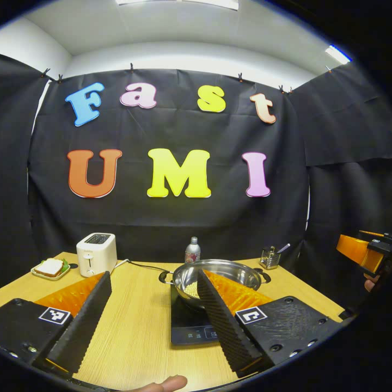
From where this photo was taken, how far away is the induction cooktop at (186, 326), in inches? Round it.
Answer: It's about 11 in away.
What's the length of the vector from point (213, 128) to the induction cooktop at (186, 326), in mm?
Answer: Around 1043 mm.
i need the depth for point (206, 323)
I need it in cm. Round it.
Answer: 30 cm or so.
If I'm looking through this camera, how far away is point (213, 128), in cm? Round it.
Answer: About 96 cm.
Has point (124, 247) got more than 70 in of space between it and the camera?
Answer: no
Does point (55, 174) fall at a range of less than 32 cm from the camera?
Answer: no
